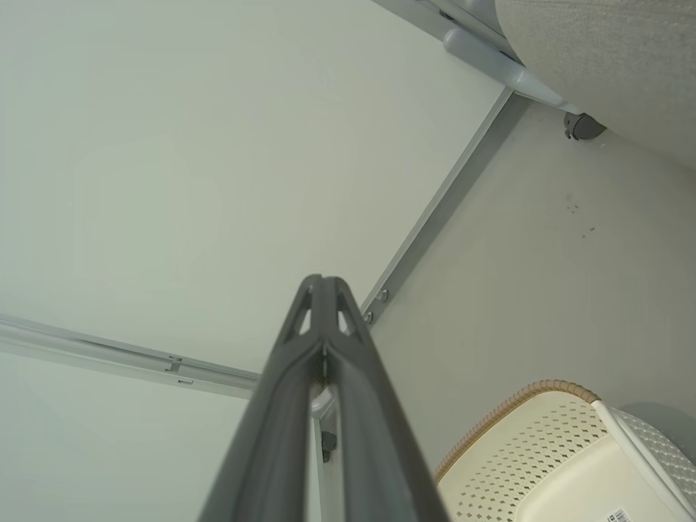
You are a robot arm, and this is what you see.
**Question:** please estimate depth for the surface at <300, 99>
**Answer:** Approximately 69.0 cm

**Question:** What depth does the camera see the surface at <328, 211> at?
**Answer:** Approximately 83.1 cm

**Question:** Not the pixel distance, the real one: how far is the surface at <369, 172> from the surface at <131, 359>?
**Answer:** Approximately 75.3 cm

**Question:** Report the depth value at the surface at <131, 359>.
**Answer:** Approximately 91.5 cm

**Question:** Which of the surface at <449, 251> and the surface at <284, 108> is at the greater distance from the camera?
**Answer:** The surface at <449, 251>

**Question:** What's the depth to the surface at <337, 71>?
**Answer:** Approximately 67.4 cm

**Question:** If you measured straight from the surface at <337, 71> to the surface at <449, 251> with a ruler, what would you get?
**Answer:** Approximately 45.1 cm

